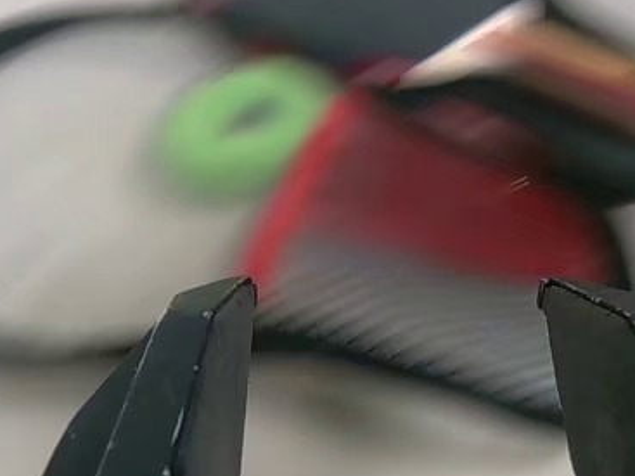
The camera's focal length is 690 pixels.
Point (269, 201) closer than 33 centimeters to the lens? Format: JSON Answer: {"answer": true}
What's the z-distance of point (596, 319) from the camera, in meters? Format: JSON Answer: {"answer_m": 0.086}
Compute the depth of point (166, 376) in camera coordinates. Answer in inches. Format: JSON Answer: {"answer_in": 2.8}
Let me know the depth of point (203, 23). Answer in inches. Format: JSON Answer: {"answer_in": 12.0}
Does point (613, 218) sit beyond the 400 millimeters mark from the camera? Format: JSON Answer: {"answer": false}
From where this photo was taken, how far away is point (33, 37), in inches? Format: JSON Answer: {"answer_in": 11.7}
